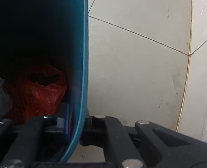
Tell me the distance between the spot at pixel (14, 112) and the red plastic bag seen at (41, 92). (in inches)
2.9 inches
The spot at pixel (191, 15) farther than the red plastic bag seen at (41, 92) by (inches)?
9.9 inches
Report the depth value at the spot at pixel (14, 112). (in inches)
12.1 inches
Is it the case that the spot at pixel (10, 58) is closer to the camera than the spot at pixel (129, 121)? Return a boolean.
True
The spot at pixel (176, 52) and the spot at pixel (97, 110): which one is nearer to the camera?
The spot at pixel (97, 110)
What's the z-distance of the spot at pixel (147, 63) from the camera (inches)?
17.7 inches
